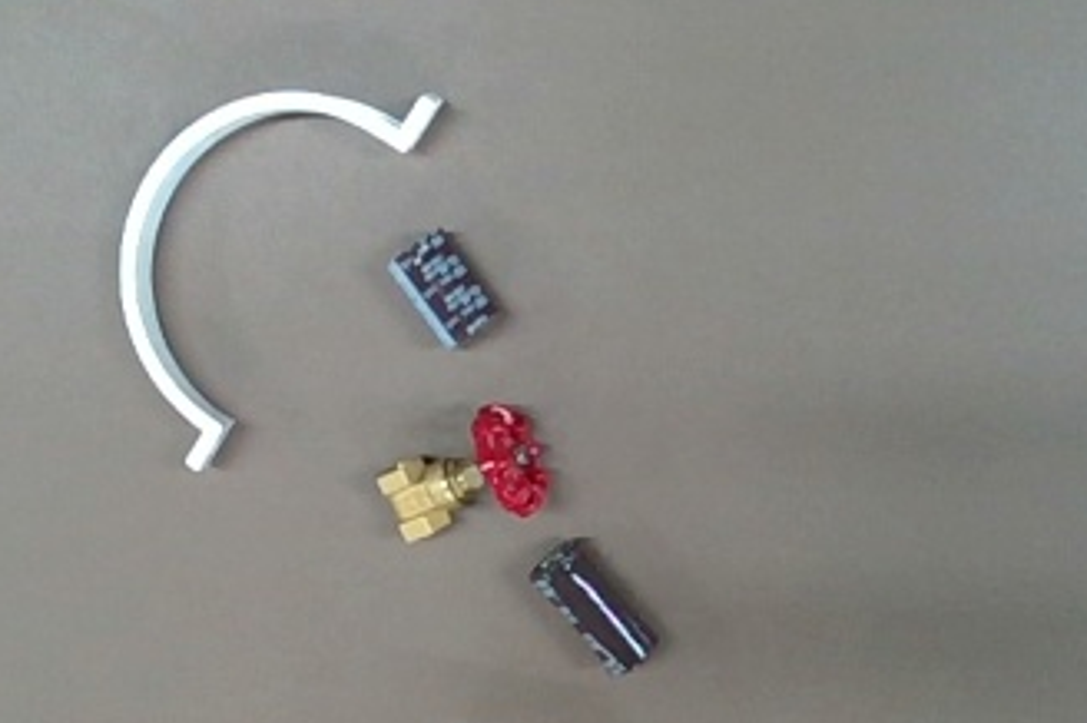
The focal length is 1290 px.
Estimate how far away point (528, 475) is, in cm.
57.0
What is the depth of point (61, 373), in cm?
61.7
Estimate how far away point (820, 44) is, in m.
0.55
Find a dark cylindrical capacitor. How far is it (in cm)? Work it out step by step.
Pixel: (594, 611)
Edges: (548, 549), (644, 659)
Apparent span = √((644 − 548)² + (659 − 549)²) = 146 px
True span ≈ 6.6 cm
Depth = focal length × true span / apparent span = 1290 × 6.6 / 146 = 58.3 cm
